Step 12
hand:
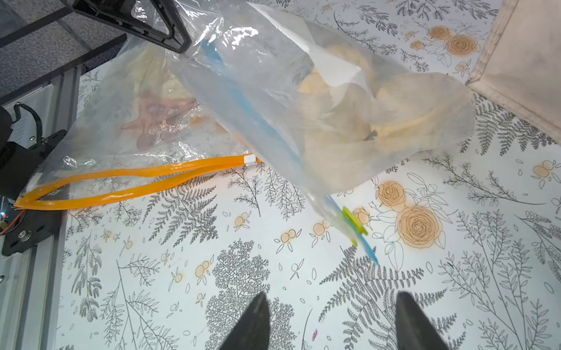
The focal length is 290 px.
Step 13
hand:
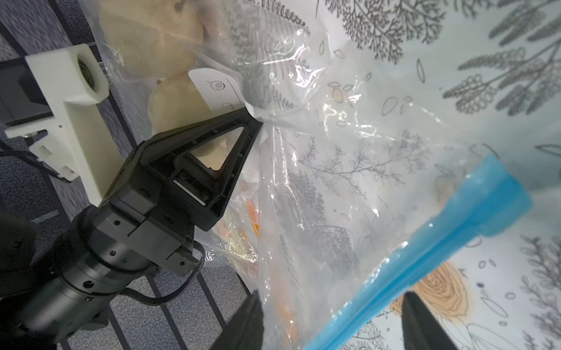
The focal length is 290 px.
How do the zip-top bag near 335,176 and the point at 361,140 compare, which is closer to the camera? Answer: the point at 361,140
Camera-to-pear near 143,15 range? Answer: 21.6cm, roughly.
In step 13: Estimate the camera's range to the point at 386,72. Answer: Roughly 10.2cm from the viewpoint.
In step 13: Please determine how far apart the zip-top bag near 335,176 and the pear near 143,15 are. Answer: They're about 17.6cm apart.
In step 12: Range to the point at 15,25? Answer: Around 61.2cm.
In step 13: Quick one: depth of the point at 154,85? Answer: Approximately 23.2cm.
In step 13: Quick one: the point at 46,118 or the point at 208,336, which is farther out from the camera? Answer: The point at 208,336 is the farther one.
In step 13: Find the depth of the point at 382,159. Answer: Approximately 12.6cm.
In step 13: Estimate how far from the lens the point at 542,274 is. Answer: Its depth is about 8.2cm.
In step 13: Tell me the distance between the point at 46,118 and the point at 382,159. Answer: Approximately 20.1cm.
